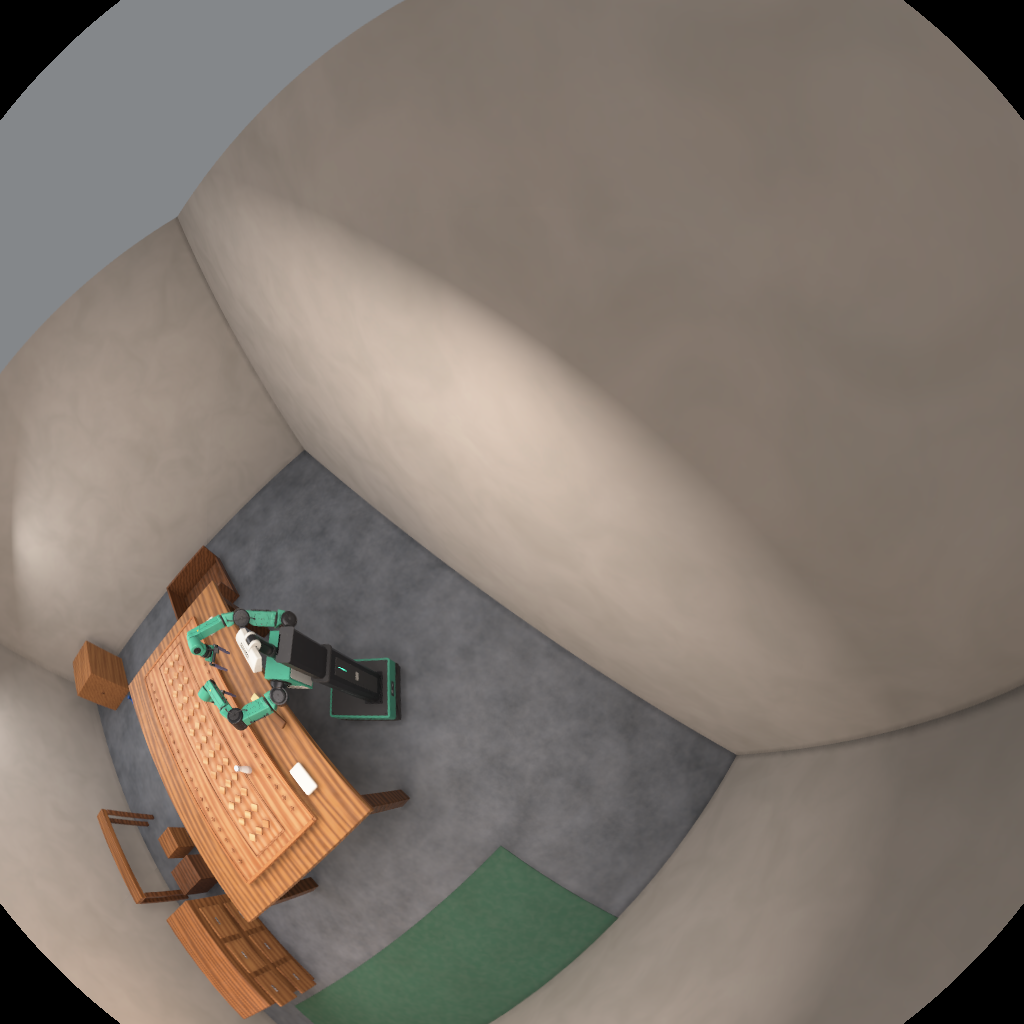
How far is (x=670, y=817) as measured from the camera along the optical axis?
169.3cm

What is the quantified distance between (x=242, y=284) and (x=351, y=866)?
3.731m

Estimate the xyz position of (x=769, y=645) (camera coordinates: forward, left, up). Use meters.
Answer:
(0.920, -0.756, -0.392)

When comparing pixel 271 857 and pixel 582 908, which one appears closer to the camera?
pixel 271 857

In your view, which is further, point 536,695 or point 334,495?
point 334,495

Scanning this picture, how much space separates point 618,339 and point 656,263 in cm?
16.9

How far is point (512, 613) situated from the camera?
103.56 inches

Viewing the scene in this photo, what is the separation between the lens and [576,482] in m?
1.032

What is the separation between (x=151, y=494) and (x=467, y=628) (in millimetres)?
3300

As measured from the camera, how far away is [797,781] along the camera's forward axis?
1.052 m

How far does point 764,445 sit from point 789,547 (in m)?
0.254

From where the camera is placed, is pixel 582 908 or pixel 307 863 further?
pixel 582 908

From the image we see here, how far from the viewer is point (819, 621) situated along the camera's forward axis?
71.4 centimetres

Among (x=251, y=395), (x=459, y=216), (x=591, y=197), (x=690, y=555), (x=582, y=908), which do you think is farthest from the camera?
(x=251, y=395)

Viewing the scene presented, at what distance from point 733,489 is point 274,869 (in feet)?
8.345

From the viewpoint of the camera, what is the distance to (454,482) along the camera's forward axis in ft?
5.287

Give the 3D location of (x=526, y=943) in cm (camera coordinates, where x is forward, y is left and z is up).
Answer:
(127.7, -8.7, -257.9)

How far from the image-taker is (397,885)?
5.125 feet

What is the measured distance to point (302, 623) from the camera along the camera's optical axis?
2728 mm

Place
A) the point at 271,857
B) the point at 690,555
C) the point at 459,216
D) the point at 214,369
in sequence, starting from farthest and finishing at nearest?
the point at 214,369 → the point at 271,857 → the point at 690,555 → the point at 459,216

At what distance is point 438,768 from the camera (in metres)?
2.049

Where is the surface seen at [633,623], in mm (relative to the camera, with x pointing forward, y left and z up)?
(1441, -480, -440)

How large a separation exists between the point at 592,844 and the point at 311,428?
3630mm
